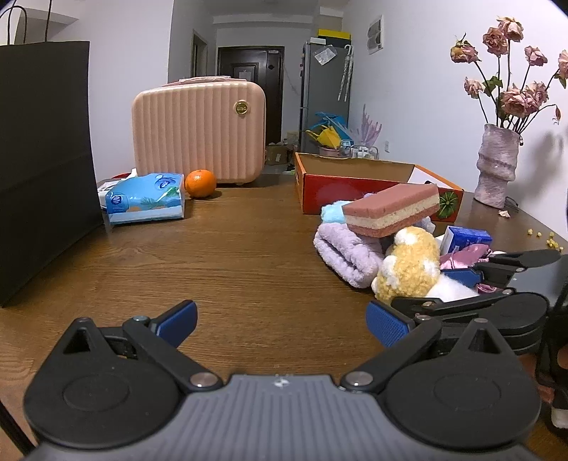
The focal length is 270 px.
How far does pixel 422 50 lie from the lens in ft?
3.795

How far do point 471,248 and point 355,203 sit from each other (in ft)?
0.524

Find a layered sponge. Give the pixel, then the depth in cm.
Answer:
[392, 209], 24.9 cm

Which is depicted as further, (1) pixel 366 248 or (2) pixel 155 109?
(2) pixel 155 109

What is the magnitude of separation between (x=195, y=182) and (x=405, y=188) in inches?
14.89

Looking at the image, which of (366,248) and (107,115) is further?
(107,115)

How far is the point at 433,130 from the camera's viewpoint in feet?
4.018

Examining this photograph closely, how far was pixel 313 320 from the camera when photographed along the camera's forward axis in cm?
23.3

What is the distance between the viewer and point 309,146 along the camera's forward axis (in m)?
3.020

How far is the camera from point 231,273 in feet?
0.965

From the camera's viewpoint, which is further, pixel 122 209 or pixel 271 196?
pixel 271 196

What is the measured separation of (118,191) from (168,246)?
0.147 m

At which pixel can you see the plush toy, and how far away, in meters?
[408,262], 0.215 meters

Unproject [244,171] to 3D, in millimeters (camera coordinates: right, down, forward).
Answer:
(-84, -144, 563)

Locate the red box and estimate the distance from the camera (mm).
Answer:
[355, 184], 428 mm

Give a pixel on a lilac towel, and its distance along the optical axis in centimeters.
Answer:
(345, 255), 27.3 centimeters

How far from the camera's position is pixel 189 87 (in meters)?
0.468

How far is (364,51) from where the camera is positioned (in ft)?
6.921

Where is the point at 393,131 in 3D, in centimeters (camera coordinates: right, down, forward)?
(82.1, -79.1, 174.1)

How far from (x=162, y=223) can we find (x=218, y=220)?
93 mm

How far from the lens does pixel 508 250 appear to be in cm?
36.7
